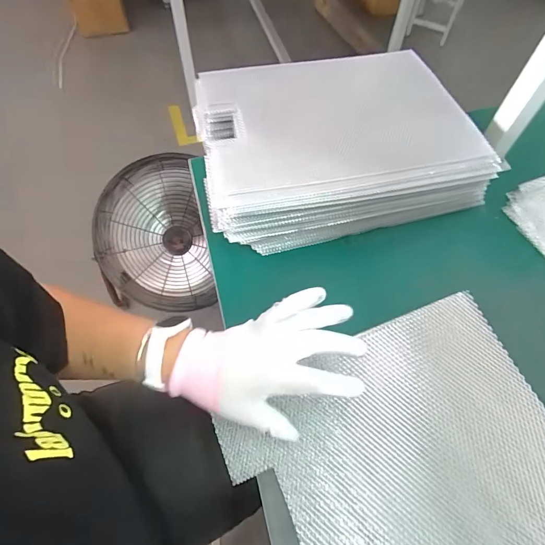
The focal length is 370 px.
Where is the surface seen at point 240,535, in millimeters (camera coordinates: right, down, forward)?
(-78, 652, 925)

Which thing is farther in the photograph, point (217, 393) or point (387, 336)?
point (387, 336)

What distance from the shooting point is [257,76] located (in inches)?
21.53

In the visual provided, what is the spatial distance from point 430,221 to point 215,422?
385 mm

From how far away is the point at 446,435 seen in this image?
38.8 centimetres

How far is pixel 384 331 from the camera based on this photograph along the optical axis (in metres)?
0.422

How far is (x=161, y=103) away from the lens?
2.156 meters

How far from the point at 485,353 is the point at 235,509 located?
38.7cm

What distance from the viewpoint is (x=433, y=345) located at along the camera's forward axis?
42.3cm

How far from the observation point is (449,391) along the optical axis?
40.7 centimetres

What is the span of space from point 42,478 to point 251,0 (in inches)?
94.68

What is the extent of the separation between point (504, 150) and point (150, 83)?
2086 mm

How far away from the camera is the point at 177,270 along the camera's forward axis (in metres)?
1.067

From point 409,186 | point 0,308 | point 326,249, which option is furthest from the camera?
point 326,249

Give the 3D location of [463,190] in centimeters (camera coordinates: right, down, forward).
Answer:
(23.6, -10.1, 46.1)

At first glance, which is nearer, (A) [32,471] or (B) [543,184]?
(A) [32,471]

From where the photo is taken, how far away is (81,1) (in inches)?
73.58

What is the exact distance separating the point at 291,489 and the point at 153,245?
79.1 cm

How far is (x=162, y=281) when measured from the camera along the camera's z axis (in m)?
1.075

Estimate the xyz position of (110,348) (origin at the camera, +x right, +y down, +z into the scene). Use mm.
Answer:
(-162, 76, 374)

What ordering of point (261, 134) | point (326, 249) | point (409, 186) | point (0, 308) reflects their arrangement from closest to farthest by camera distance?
1. point (0, 308)
2. point (409, 186)
3. point (326, 249)
4. point (261, 134)

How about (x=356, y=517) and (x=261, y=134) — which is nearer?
(x=356, y=517)

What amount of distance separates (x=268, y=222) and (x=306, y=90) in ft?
0.809
